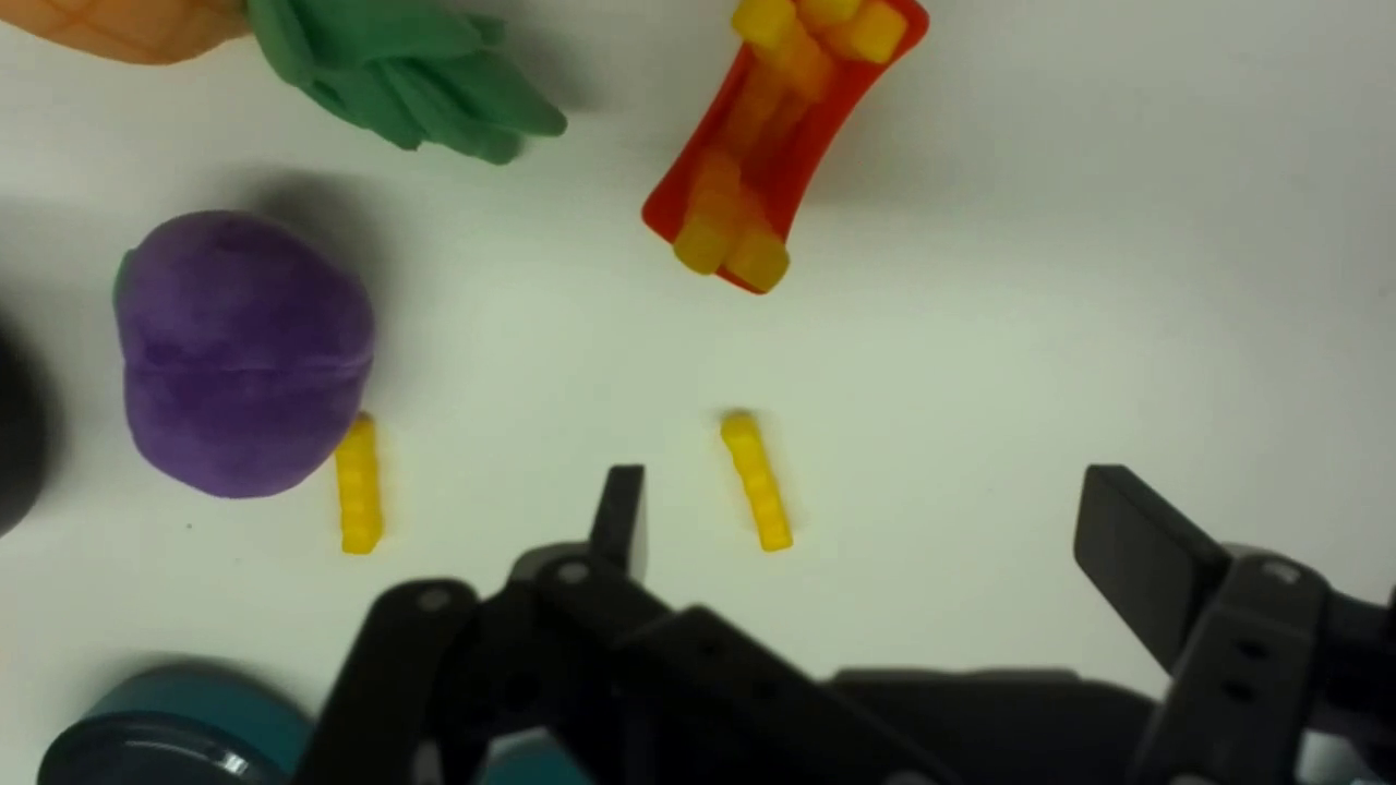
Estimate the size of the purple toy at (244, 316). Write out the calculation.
True span ≈ 8.1 cm
Opposite edges: (234, 212), (263, 496)
Apparent span = √((263 - 234)² + (496 - 212)²) = 285 px
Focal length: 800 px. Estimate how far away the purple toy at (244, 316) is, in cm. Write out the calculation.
Distance = focal length × true span / apparent span = 800 × 8.1 / 285 = 22.7 cm
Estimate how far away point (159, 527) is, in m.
0.301
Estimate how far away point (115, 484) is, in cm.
29.5
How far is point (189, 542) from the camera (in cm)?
30.4
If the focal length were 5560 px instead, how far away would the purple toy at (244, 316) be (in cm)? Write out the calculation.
Distance = focal length × true span / apparent span = 5560 × 8.1 / 285 = 158.0 cm
